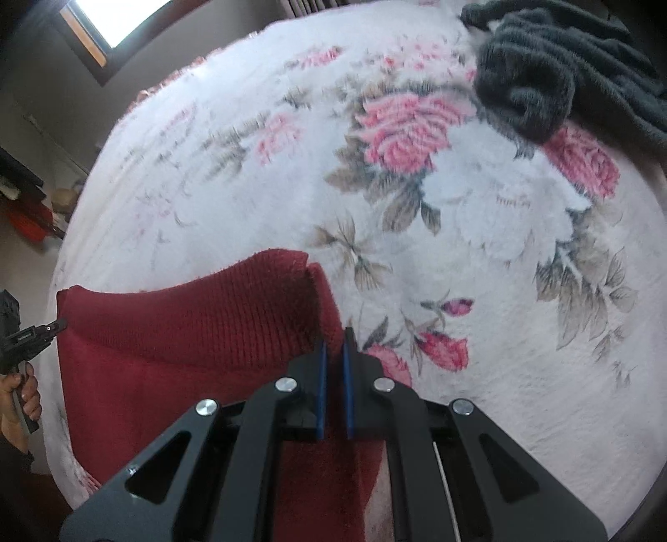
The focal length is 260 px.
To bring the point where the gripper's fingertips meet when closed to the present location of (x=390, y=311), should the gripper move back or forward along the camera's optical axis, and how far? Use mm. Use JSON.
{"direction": "forward", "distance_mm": 43}

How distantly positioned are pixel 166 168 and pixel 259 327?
435 mm

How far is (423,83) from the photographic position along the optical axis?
0.249m

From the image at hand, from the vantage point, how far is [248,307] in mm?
167

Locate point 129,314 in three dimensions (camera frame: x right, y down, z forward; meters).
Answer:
(-0.191, 0.038, 0.181)

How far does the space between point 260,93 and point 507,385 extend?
21.10 inches

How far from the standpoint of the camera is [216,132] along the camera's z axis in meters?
0.373

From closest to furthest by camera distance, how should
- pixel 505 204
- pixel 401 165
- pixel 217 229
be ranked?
1. pixel 505 204
2. pixel 401 165
3. pixel 217 229

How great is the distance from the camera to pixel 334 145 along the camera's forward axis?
25.4cm

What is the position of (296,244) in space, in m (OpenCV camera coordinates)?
(-0.033, -0.026, 0.222)

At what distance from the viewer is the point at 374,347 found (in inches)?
6.56

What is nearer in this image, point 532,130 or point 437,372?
point 437,372

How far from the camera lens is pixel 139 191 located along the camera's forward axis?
1.328ft

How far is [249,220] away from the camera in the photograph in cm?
25.7

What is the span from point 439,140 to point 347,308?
7.15 inches

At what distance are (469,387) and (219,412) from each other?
142 millimetres

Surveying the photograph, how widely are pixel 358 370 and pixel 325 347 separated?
0.069ft

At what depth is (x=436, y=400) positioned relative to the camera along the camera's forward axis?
139 mm

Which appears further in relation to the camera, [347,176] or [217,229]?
[217,229]

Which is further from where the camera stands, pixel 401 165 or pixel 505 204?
pixel 401 165

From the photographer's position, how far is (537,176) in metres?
0.163

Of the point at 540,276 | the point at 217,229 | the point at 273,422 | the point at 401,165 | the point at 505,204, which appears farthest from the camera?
the point at 217,229

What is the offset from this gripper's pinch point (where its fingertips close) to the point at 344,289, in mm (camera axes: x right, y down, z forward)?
(7, -25, 62)

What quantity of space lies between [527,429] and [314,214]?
0.799 ft

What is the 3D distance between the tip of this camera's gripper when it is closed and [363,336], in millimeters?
48

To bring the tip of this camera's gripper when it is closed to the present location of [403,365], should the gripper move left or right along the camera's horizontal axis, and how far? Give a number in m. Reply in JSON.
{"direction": "right", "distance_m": 0.044}

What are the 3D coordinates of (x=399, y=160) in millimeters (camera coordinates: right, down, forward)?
(61, -105, 217)
